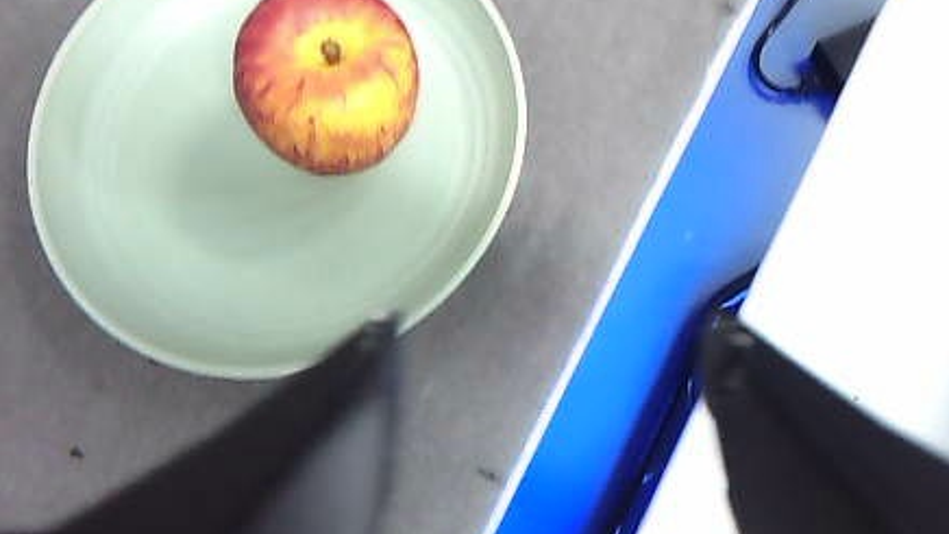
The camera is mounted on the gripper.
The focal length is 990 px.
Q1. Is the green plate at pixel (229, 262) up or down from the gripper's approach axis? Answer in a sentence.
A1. In the gripper's frame, the vertical direction toward the green plate at pixel (229, 262) is down.

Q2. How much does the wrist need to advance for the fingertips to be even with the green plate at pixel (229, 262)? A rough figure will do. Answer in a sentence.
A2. Ignoring sideways offset, the green plate at pixel (229, 262) is ahead of the fingertips along the tool axis by 25 cm.

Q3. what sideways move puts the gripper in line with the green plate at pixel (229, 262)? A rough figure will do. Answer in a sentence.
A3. The TCP must translate sideways to align with the green plate at pixel (229, 262), by 13 cm to the left.

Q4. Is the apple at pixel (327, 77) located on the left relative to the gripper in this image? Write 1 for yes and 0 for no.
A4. 1

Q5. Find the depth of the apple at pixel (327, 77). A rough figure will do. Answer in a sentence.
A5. In this image, the depth of the apple at pixel (327, 77) is roughly 36 cm.

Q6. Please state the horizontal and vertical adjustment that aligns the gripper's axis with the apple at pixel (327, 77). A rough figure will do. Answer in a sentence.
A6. In the end effector's frame, pointing the fingers straight at the apple at pixel (327, 77) calls for a shift of 8 cm to the left and 3 cm down.

